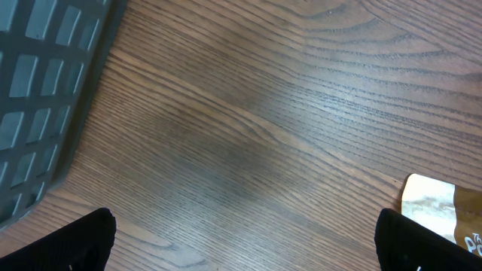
What's the remaining forward stroke to the grey basket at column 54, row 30 in inches? Roughly is fine.

4 inches.

Is the grey basket to the gripper's left or to its right?

Left.

